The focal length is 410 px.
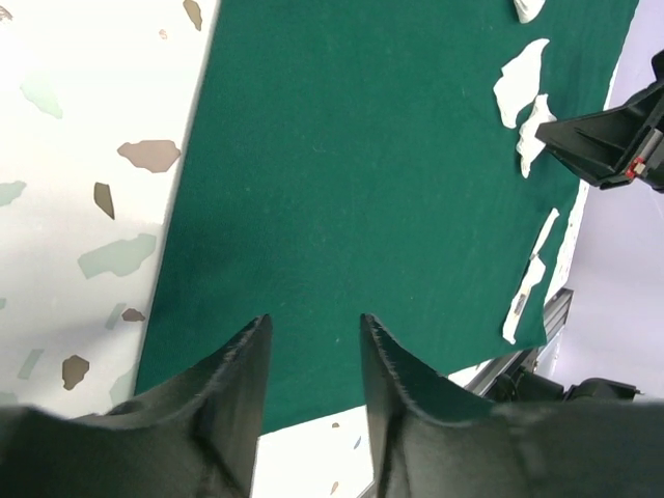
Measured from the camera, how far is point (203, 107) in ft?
0.482

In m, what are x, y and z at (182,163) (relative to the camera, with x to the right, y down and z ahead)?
(-0.057, -0.033, 0.148)

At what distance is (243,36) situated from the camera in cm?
15.1

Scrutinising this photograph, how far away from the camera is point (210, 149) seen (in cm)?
15.3

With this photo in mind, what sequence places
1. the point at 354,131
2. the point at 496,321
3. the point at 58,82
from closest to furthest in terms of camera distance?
the point at 58,82, the point at 354,131, the point at 496,321

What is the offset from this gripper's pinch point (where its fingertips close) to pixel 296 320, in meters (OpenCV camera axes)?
(-0.014, 0.011, 0.066)

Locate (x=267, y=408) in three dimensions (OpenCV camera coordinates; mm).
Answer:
(-38, 83, 215)

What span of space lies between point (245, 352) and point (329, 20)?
0.150 m

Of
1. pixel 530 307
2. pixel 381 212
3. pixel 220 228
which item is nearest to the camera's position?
pixel 220 228

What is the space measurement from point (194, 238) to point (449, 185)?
20.3 cm

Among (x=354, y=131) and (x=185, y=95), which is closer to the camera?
(x=185, y=95)

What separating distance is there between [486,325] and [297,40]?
1.219 feet

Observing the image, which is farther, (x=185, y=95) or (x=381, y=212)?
(x=381, y=212)

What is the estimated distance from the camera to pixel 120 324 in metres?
0.146

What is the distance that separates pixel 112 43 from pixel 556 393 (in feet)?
1.975

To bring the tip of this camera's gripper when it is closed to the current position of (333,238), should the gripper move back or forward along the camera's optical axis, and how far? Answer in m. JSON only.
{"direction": "forward", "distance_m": 0.071}

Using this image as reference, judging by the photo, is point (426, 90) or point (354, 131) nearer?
point (354, 131)

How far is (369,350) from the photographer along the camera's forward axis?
0.111m

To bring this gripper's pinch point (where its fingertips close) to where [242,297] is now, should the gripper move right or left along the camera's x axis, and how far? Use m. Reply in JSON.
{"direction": "left", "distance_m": 0.035}

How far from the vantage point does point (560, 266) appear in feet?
2.209

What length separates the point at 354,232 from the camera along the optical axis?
0.758 feet

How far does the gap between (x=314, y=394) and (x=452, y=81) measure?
0.219 m

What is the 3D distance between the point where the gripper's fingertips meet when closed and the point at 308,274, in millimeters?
65

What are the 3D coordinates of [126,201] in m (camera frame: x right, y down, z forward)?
(-0.072, -0.017, 0.137)

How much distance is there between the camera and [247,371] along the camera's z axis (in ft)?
0.331

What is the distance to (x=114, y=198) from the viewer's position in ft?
0.439

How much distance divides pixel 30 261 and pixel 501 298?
445mm
